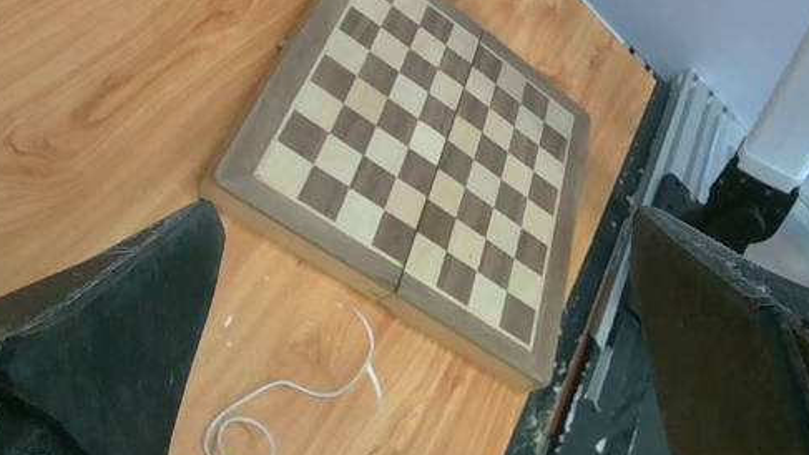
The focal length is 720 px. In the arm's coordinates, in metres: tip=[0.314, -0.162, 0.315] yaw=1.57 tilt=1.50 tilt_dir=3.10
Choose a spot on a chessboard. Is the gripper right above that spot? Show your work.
Chessboard: pixel (402, 161)
Going straight down, the gripper lands at: (105, 450)
Offset right in the picture ≈ 0.158 m
Offset up in the picture ≈ 0.216 m
Picture right, in the arm's axes = (cos(yaw), sin(yaw)) = (cos(1.57), sin(1.57)) = (0.001, 1.000)
Picture up, in the arm's axes = (-sin(yaw), cos(yaw)) = (-1.000, 0.001)
Move = offset right × picture right + offset up × picture up = 0.158 × (0.001, 1.000) + 0.216 × (-1.000, 0.001) = (-0.216, 0.158) m
Target = tip + move = (0.314, -0.162) + (-0.216, 0.158) = (0.098, -0.004) m
Length of the move = √((-0.216)² + 0.158²) = 0.268 m
Lined up (within 0.02 m)? 0.268 ≥ 0.02, so no
